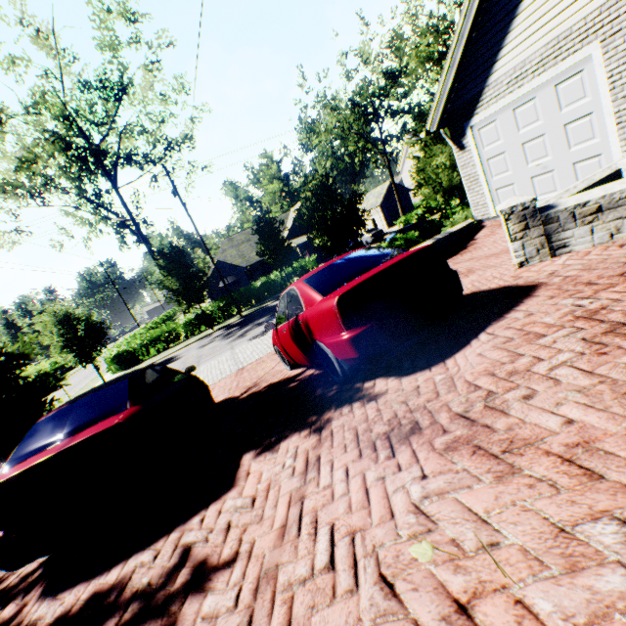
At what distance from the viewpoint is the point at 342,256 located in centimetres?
475

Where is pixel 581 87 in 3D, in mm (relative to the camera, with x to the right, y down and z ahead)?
(5951, -4997, 6938)

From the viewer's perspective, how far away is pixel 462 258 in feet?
28.4

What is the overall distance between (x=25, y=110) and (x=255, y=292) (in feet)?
59.1

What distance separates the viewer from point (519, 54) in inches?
299

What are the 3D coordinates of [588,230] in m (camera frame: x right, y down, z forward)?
(3.57, -1.07, 4.06)

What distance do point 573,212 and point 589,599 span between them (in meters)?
4.41

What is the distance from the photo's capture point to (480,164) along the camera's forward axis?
384 inches

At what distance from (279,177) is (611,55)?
71726 millimetres

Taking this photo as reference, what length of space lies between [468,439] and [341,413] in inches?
60.1

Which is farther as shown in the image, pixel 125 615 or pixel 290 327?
pixel 290 327

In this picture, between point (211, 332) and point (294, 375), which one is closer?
point (294, 375)

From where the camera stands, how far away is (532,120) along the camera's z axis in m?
8.04

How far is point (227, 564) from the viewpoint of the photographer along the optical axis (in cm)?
223

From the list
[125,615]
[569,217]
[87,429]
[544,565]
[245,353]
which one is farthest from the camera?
[245,353]

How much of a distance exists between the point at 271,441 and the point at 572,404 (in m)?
2.93

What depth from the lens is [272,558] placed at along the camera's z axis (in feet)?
6.75

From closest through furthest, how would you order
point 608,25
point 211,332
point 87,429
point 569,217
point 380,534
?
point 380,534 → point 87,429 → point 569,217 → point 608,25 → point 211,332

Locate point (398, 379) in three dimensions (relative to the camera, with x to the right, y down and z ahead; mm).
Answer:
(947, 730, 3463)

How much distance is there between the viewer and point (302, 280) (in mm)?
4590

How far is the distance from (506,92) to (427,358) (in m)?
8.67

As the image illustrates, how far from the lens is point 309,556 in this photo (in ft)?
6.26
